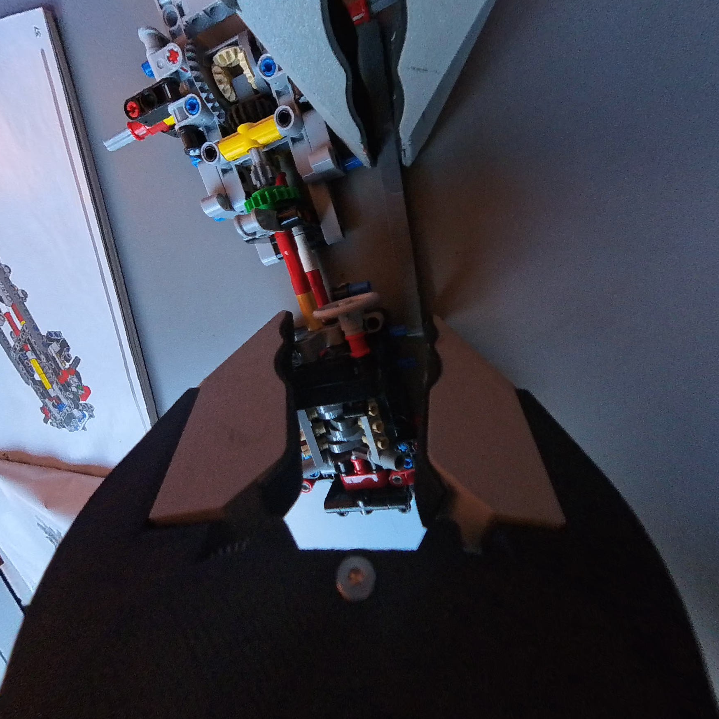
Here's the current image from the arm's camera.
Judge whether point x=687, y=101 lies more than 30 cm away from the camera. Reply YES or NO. NO
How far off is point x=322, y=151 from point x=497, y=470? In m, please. 0.116
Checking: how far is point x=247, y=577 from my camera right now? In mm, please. 51
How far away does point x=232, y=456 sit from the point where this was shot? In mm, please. 73
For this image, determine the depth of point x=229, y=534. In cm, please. 6.5
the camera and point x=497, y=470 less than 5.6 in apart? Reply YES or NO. YES
